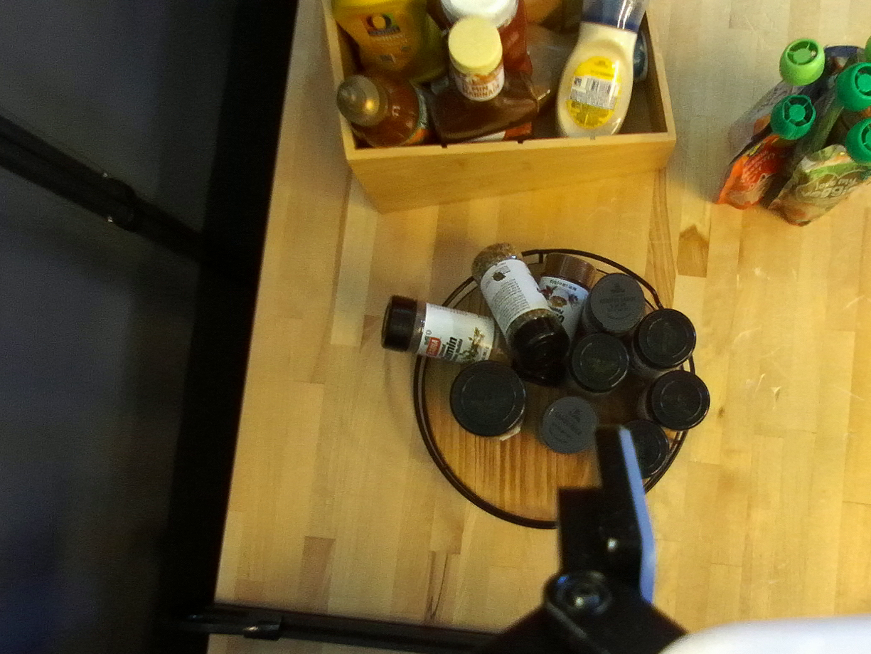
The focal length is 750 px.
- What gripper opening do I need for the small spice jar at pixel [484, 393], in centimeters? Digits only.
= 5.4
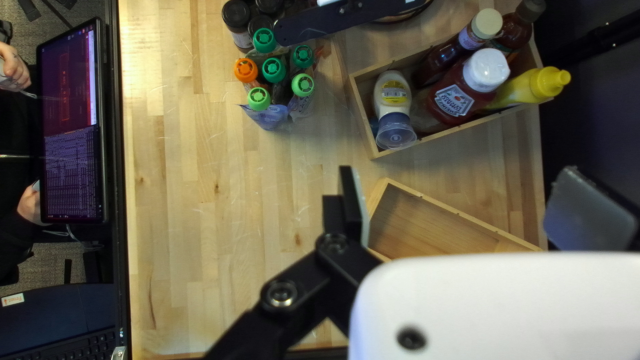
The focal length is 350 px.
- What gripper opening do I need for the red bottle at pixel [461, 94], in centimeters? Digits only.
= 7.1
